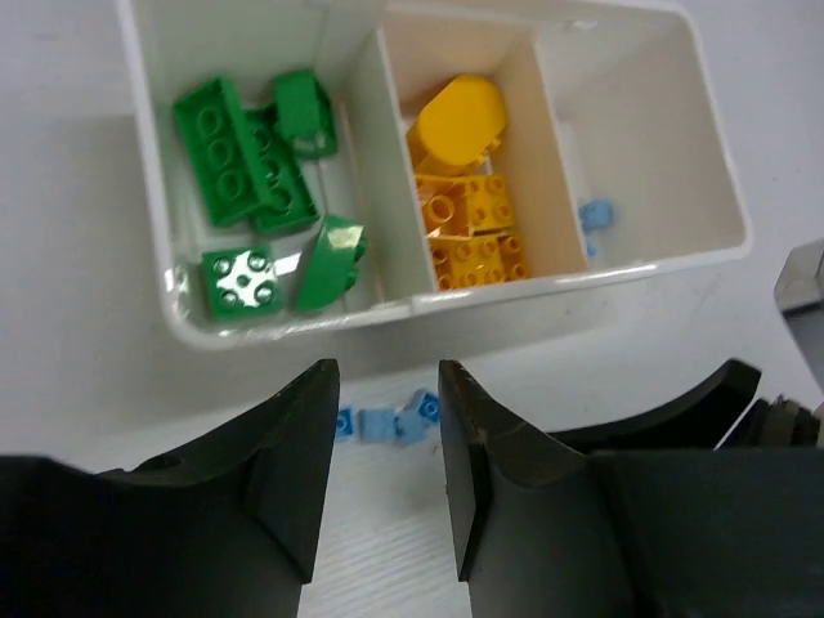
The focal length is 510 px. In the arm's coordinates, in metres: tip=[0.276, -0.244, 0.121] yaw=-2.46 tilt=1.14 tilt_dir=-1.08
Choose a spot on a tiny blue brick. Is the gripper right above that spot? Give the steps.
Tiny blue brick: at (376, 424)
Spot straight below the gripper: (318, 394)
Error right in the image ≈ 0.029 m
Error up in the image ≈ -0.016 m
Image right, in the arm's axes = (cos(yaw), sin(yaw)) = (cos(-2.46), sin(-2.46)) = (-0.777, -0.630)
Image up, in the arm's axes = (-sin(yaw), cos(yaw)) = (0.630, -0.777)
Move = error right × image right + error up × image up = 0.029 × (-0.777, -0.630) + (-0.016) × (0.630, -0.777) = (-0.033, -0.006) m
New position = tip + move = (0.276, -0.244) + (-0.033, -0.006) = (0.243, -0.250) m
Length of the move = √((-0.033)² + (-0.006)²) = 0.034 m
Lined up (within 0.02 m)? 0.034 ≥ 0.02, so no
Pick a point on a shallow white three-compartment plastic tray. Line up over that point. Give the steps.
Shallow white three-compartment plastic tray: at (601, 80)
Spot straight below the gripper: (318, 394)
Error right in the image ≈ 0.161 m
Error up in the image ≈ 0.192 m
Image right, in the arm's axes = (cos(yaw), sin(yaw)) = (cos(-2.46), sin(-2.46)) = (-0.777, -0.630)
Image up, in the arm's axes = (-sin(yaw), cos(yaw)) = (0.630, -0.777)
Move = error right × image right + error up × image up = 0.161 × (-0.777, -0.630) + 0.192 × (0.630, -0.777) = (-0.004, -0.251) m
New position = tip + move = (0.276, -0.244) + (-0.004, -0.251) = (0.272, -0.495) m
Length of the move = √((-0.004)² + (-0.251)²) = 0.251 m
Lined up already (within 0.02 m)? 0.251 ≥ 0.02, so no
